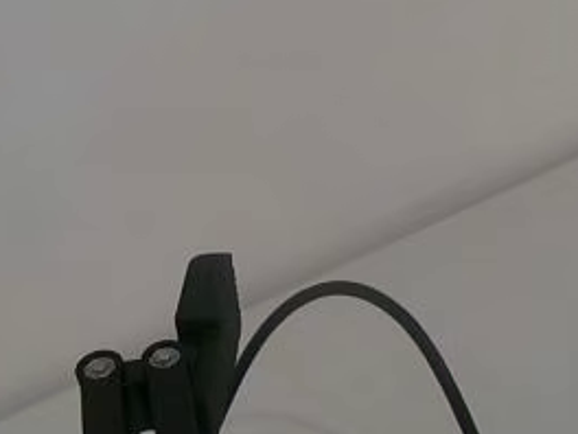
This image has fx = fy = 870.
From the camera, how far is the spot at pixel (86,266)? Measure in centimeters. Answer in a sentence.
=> Measured from the camera, the spot at pixel (86,266) is 40.3 centimeters away.
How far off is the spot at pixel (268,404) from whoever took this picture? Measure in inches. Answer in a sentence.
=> The z-distance from the camera to the spot at pixel (268,404) is 14.4 inches.
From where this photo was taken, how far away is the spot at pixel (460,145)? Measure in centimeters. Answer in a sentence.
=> The camera sees the spot at pixel (460,145) at a depth of 44.4 centimeters.
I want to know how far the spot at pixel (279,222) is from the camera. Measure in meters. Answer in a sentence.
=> The z-distance from the camera to the spot at pixel (279,222) is 0.428 meters.
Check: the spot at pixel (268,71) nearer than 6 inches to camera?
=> No
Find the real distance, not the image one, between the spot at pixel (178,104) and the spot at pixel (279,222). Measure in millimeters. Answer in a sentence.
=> The 3D distance between the spot at pixel (178,104) and the spot at pixel (279,222) comes to 85 millimeters.
